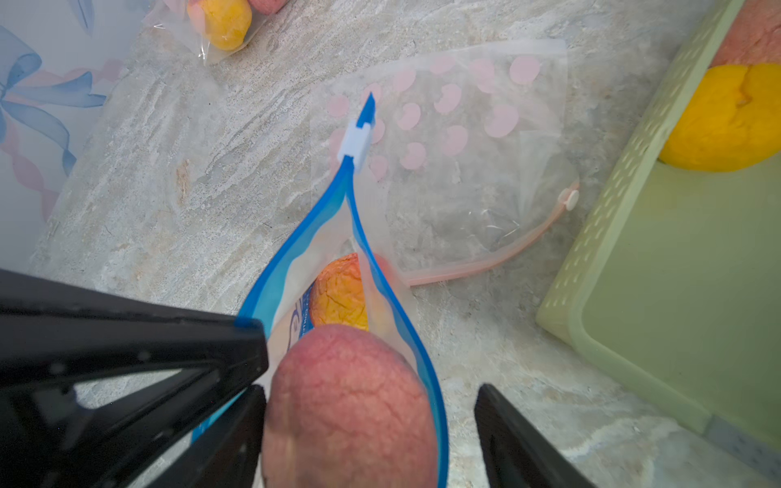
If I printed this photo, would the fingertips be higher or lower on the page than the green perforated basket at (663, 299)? Lower.
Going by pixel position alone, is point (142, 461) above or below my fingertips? Below.
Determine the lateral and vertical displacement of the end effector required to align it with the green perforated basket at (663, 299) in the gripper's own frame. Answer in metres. Right: 0.216 meters and down: 0.038 meters.
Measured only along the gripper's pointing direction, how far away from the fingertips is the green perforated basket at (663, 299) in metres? 0.105 meters.
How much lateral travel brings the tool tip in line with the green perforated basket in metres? Right: 0.216 meters.
